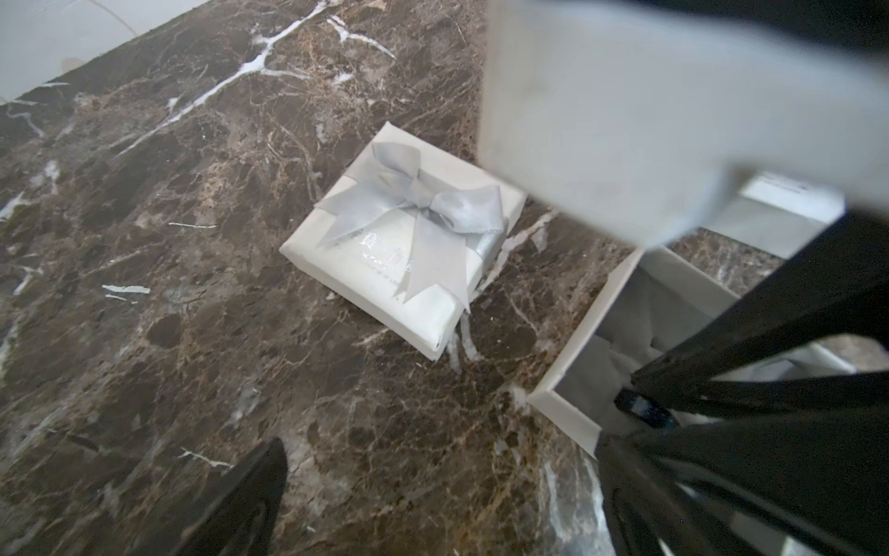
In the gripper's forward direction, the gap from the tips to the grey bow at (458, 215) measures 5.4 centimetres.
